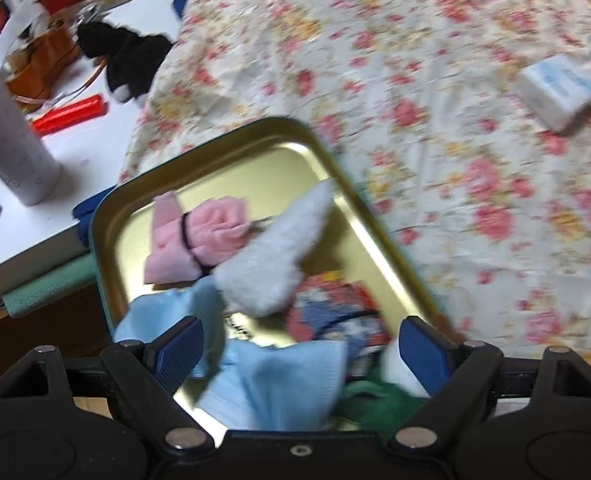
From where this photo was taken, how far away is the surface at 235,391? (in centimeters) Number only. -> 20.0
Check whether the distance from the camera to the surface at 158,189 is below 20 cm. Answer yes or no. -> No
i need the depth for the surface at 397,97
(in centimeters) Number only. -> 26.8
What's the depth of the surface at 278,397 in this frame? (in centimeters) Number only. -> 19.7
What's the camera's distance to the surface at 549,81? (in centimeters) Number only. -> 21.9
